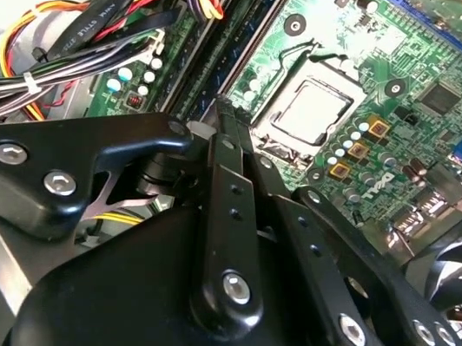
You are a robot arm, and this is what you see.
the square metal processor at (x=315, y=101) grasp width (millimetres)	54
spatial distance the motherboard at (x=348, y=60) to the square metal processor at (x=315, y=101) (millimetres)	28
